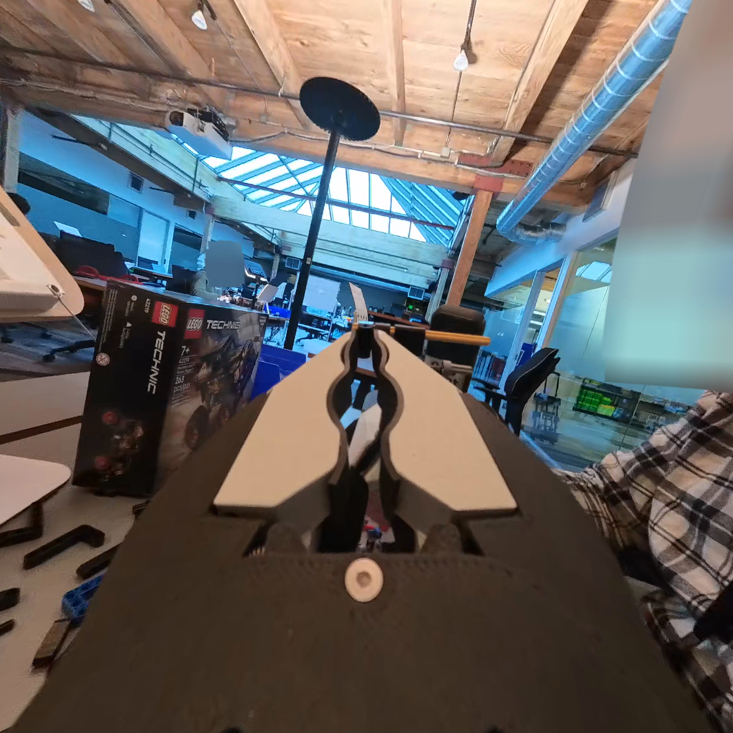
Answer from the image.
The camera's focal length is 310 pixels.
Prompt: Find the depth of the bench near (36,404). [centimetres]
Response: ~41.6 centimetres.

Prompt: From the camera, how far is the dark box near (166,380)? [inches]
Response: ~11.2 inches.

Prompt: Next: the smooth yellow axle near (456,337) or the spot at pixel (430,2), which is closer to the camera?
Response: The smooth yellow axle near (456,337).

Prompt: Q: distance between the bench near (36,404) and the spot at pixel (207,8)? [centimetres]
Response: ~443.6 centimetres.

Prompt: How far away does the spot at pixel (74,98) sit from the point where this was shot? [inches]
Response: ~178.4 inches.

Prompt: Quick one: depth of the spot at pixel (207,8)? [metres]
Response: ~2.944 metres.

